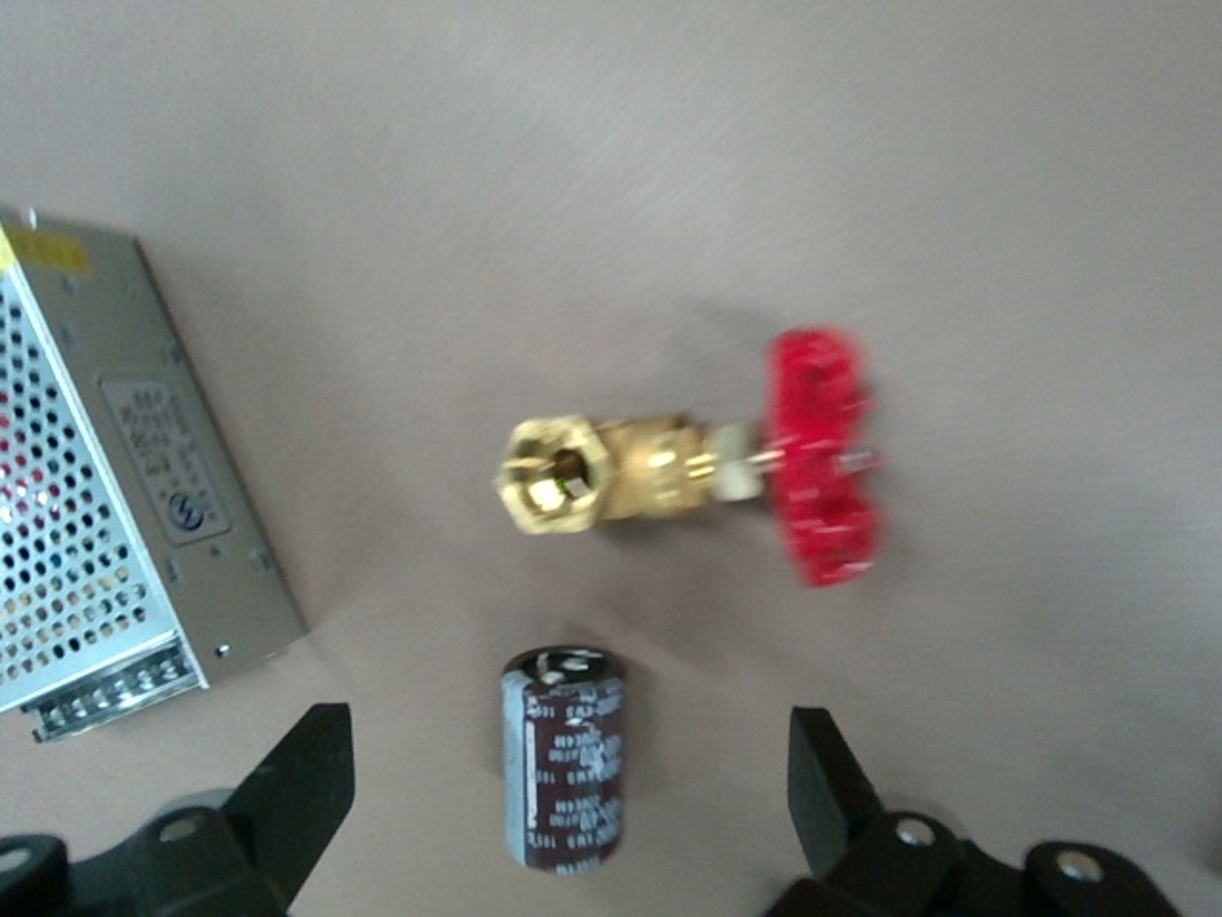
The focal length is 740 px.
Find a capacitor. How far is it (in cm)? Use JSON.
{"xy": [566, 788], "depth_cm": 17.5}
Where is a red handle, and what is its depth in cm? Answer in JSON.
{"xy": [818, 459], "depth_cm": 13.0}
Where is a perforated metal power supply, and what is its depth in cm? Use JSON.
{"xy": [105, 516], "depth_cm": 18.3}
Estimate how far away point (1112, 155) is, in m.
0.15
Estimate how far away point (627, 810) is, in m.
0.20
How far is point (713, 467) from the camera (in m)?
0.15
